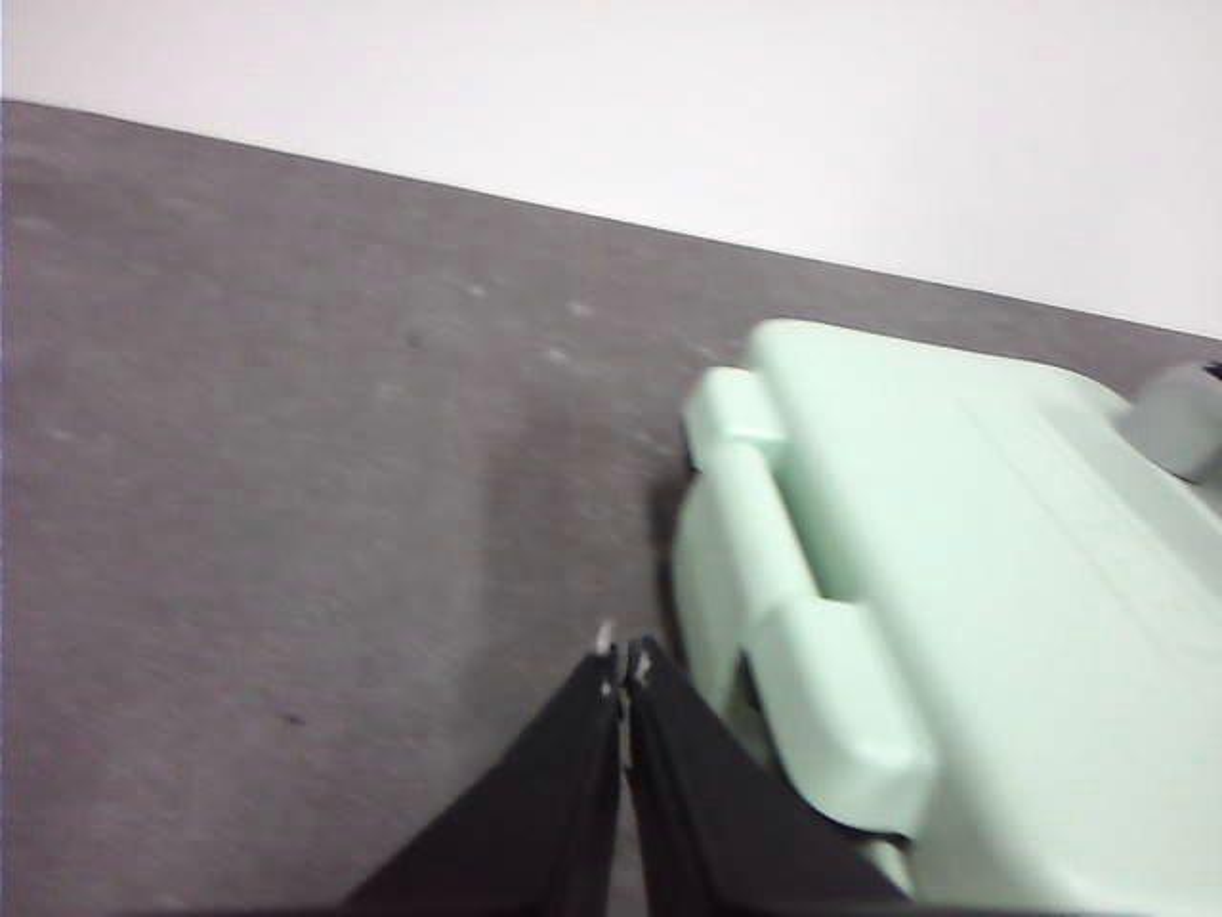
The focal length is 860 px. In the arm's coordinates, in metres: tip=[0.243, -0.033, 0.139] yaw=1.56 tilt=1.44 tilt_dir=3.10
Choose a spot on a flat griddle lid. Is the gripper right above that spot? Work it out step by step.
Flat griddle lid: pixel (993, 575)
Where the gripper would land: below the picture
Offset right in the picture ≈ 0.101 m
Offset up in the picture ≈ 0.088 m
Picture right, in the arm's axes = (cos(yaw), sin(yaw)) = (cos(1.56), sin(1.56)) = (0.011, 1.000)
Picture up, in the arm's axes = (-sin(yaw), cos(yaw)) = (-1.000, 0.011)
Move = offset right · picture right + offset up · picture up = 0.101 · (0.011, 1.000) + 0.088 · (-1.000, 0.011) = (-0.087, 0.102) m
New position = tip + move = (0.243, -0.033) + (-0.087, 0.102) = (0.156, 0.069) m
Length of the move = √((-0.087)² + 0.102²) = 0.134 m
Lined up (within 0.02 m)? 0.134 ≥ 0.02, so no
